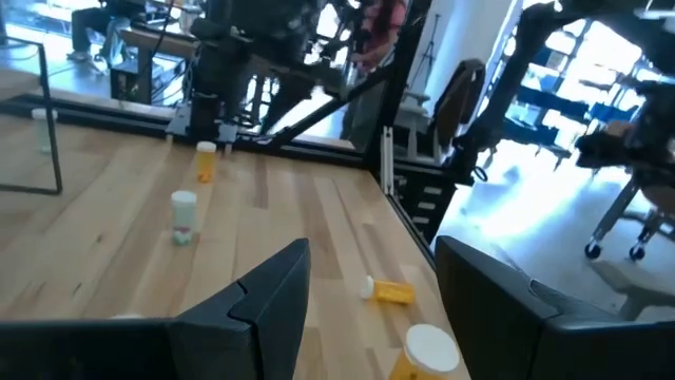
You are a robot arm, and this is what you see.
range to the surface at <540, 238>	2870mm
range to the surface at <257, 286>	71mm
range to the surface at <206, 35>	365mm
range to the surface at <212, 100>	651mm
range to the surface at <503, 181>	4027mm
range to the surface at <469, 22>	3796mm
